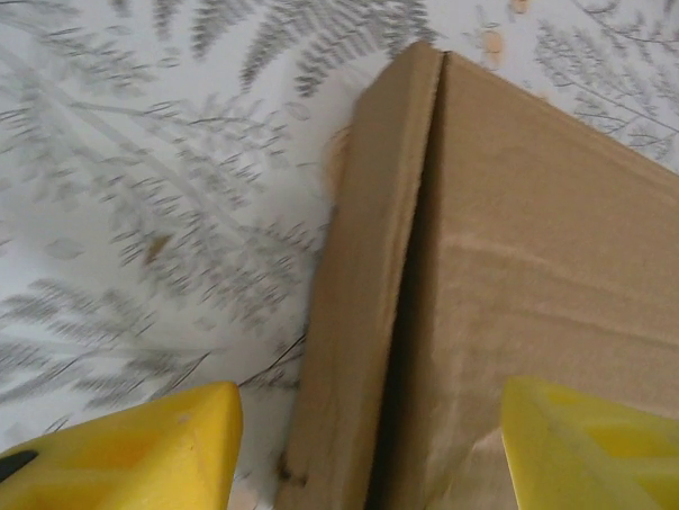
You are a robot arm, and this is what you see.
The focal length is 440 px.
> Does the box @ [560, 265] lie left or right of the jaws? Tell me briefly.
Right, as far as I can tell.
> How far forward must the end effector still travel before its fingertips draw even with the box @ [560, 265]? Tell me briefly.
52 millimetres or so.
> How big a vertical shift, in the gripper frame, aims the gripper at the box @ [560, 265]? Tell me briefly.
About 4 millimetres up.
